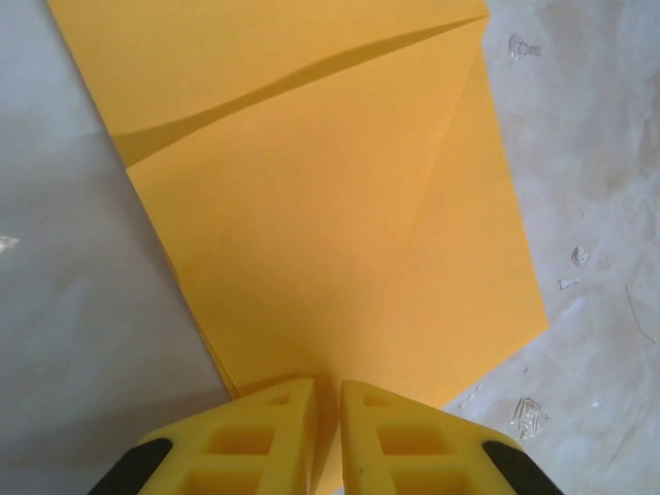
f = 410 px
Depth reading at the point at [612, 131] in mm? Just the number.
140
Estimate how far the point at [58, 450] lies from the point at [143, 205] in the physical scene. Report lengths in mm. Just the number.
47
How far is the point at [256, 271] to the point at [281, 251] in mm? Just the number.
7
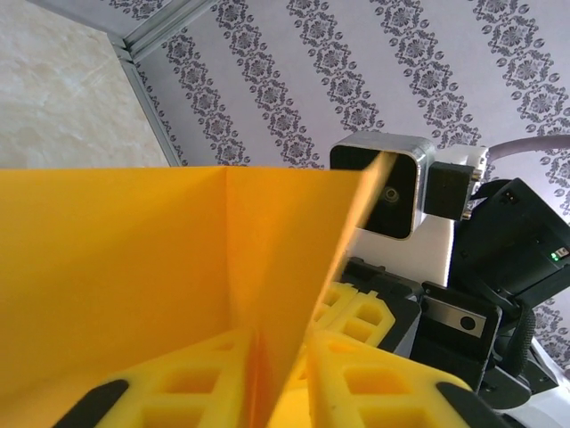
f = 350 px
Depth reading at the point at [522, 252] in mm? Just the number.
185
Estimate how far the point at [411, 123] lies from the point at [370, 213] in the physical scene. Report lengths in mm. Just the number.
513
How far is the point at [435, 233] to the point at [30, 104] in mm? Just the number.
482
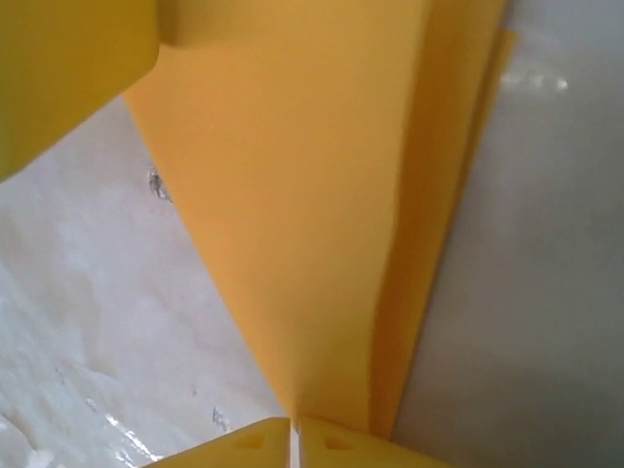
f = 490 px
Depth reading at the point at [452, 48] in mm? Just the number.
63
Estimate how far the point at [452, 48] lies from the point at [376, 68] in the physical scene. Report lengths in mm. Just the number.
10
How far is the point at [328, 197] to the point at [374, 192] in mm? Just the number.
8
